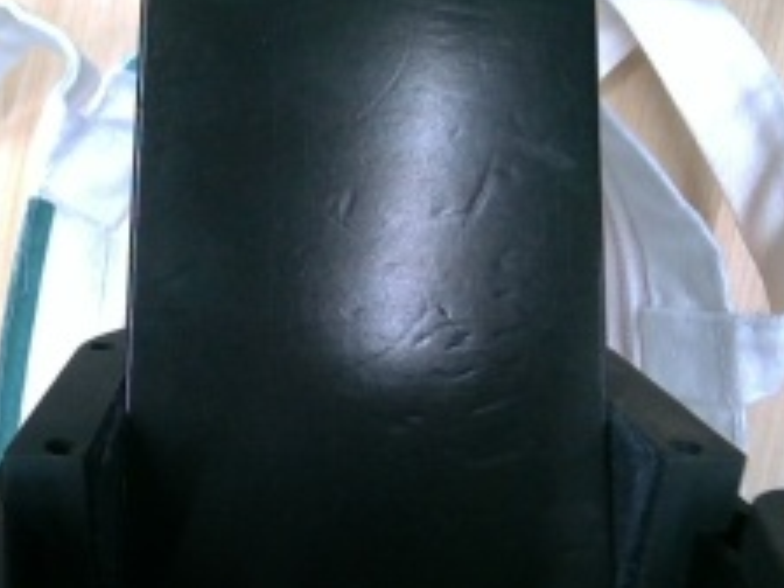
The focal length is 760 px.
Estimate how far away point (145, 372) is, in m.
0.09
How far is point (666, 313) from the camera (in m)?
0.20
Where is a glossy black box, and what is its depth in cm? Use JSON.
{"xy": [372, 281], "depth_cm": 8.6}
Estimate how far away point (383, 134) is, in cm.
8.8
